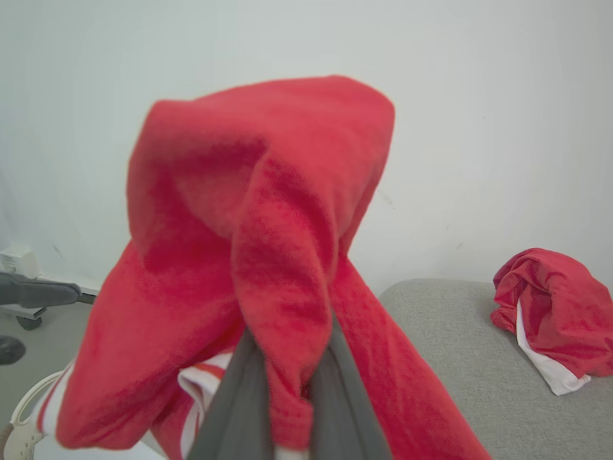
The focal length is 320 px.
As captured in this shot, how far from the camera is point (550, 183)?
55.3 cm

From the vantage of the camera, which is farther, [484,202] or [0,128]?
[0,128]

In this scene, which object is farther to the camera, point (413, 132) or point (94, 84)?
point (94, 84)

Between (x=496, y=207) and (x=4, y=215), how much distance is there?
50.14 inches

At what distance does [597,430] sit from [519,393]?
0.06 metres

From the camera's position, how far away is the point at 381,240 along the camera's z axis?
0.66m

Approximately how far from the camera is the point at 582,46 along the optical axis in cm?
47.6

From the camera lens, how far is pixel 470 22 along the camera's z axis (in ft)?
1.63

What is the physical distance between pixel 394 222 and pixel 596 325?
1.206ft

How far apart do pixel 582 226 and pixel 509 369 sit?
0.41m

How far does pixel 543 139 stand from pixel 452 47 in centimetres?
21.7

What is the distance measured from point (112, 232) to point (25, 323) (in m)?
0.36

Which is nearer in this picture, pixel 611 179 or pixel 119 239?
pixel 611 179

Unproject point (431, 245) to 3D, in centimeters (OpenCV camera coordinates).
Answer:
(25.4, 3.1, 64.0)

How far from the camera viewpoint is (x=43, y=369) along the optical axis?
0.68m

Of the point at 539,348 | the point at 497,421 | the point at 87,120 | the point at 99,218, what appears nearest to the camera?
the point at 497,421

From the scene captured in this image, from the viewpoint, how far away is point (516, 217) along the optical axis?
587 mm

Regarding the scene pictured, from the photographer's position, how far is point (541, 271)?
0.33 meters

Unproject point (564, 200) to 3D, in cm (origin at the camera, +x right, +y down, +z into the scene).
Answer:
(46.1, -5.4, 55.8)

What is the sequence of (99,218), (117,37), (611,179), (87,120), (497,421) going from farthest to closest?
(99,218)
(87,120)
(117,37)
(611,179)
(497,421)

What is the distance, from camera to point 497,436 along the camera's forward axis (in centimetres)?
26.0

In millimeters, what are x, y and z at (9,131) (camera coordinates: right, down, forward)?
(-748, -251, 747)

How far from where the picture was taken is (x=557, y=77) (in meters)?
0.50
